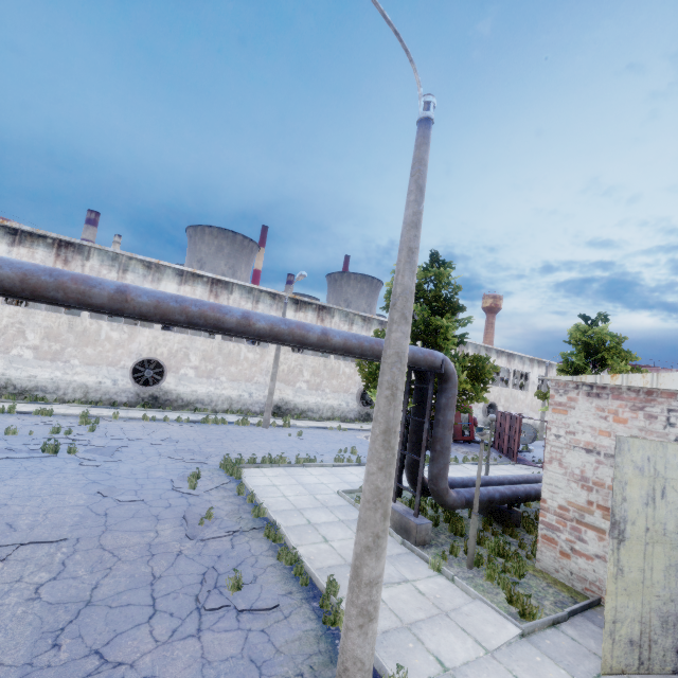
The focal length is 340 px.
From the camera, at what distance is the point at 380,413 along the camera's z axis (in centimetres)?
494

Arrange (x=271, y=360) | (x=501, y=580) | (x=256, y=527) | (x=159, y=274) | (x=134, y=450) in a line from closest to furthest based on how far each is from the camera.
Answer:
(x=501, y=580) → (x=256, y=527) → (x=134, y=450) → (x=159, y=274) → (x=271, y=360)

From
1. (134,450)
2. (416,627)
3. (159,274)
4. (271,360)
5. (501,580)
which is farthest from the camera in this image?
(271,360)

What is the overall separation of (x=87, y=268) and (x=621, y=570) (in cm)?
2732

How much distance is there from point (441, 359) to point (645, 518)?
5.24 meters

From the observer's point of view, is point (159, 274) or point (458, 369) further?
point (159, 274)

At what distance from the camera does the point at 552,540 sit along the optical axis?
8.80m

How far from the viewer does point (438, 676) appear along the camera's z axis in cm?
517

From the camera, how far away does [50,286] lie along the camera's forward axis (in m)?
5.47

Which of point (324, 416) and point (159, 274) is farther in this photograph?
point (324, 416)

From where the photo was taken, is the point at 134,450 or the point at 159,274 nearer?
the point at 134,450

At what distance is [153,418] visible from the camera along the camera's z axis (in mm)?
19703

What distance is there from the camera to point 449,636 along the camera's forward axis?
6.04 meters

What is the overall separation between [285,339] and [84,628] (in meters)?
5.64

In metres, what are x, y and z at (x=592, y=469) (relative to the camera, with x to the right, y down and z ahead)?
(6.22, 3.21, 8.31)

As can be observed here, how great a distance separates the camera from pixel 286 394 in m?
28.0

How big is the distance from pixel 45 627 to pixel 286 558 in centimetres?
407

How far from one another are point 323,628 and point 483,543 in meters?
5.92

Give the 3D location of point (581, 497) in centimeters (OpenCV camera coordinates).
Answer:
(601, 393, 842)

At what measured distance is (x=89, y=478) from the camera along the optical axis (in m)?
10.5

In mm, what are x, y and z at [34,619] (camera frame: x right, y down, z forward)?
(-4615, 4246, 5137)

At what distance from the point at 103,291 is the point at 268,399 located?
57.2 ft

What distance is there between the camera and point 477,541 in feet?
32.1
